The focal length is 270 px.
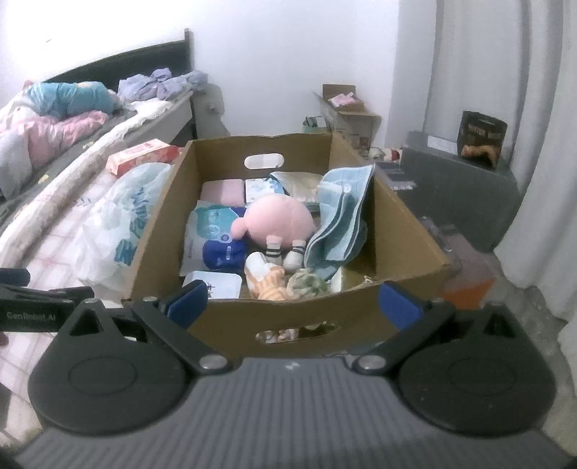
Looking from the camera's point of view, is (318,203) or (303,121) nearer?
(318,203)

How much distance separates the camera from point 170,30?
1.49 metres

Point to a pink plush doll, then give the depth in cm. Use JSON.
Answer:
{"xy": [277, 223], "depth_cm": 36.2}

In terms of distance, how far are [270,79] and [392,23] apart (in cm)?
99.3

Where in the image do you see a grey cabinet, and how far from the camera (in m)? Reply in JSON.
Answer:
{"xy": [458, 184], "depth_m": 0.978}

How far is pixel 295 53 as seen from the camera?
5.667ft

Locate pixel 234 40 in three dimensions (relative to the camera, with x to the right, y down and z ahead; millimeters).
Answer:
(-437, -1330, 1617)

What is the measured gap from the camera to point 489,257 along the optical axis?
3.358ft

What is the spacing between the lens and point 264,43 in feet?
5.45

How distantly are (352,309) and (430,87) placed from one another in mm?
1717

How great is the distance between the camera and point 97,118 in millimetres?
944

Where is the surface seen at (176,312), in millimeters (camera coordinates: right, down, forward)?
(-44, 34, 91)

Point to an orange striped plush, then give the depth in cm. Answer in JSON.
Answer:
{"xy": [270, 285], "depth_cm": 29.9}

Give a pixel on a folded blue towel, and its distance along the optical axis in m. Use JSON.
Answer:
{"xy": [343, 219], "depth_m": 0.353}

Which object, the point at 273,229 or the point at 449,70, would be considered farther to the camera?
the point at 449,70

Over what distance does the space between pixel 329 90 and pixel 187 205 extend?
1845mm

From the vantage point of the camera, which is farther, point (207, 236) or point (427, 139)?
point (427, 139)

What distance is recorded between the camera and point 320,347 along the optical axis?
0.847 ft

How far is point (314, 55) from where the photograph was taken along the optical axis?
1744mm

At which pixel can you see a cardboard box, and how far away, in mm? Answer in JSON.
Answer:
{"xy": [407, 223], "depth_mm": 283}

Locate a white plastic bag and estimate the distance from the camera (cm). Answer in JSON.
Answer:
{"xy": [115, 231], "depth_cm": 28.2}

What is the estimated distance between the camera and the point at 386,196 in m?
0.33

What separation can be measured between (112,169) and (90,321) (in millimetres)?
670
